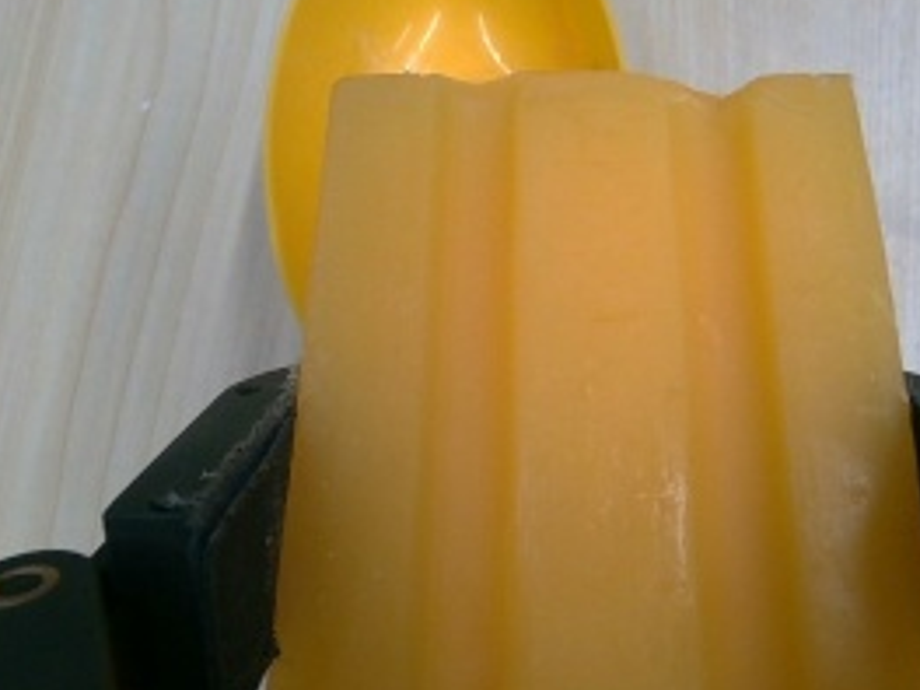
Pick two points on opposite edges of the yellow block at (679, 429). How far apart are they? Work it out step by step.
Real size ≈ 6.6 cm
Endpoints: (299, 429), (907, 429)
Size in the image = 907 - 299 = 608 px
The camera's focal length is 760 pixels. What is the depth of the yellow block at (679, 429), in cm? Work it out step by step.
Depth = focal length · real size / size in the image = 760 · 6.6 / 608 = 8.2 cm
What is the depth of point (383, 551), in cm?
7.9
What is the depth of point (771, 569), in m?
0.078
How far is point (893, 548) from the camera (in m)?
0.079
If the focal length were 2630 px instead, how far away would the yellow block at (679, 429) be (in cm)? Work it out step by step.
Depth = focal length · real size / size in the image = 2630 · 6.6 / 608 = 28.5 cm
